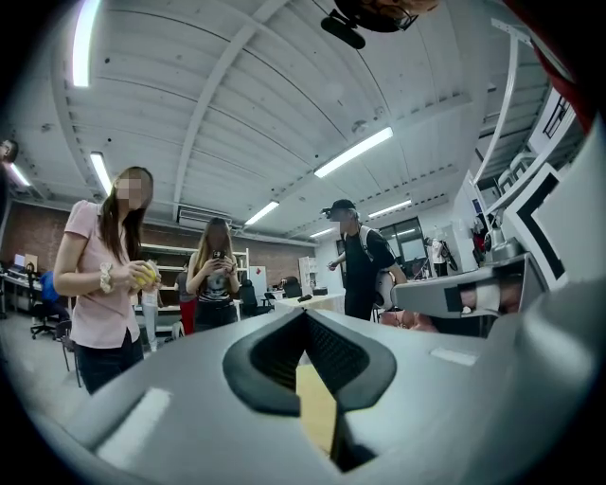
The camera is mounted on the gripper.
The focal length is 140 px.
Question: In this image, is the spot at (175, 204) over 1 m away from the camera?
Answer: yes

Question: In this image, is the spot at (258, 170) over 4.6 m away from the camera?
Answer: no

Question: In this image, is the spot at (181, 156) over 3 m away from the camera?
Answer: no

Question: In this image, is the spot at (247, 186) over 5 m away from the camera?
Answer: no

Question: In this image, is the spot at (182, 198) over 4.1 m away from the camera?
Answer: no

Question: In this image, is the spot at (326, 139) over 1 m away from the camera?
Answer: yes

